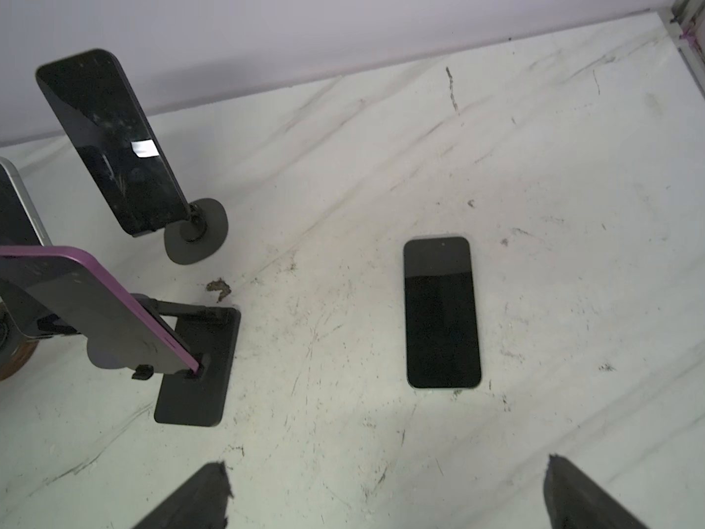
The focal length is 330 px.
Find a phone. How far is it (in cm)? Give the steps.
Location: (438, 269)
Opposite edges: (439, 237), (444, 387)
Size in pixels = sqrt((444 - 439)**2 + (387 - 237)**2) = 150 px
Physical size ~ 14.3 cm
Distance = focal length * physical size / size in pixels = 330 * 14.3 / 150 = 31.5 cm
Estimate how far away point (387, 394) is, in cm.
32.2
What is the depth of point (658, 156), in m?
0.36
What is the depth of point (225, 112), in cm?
47.0
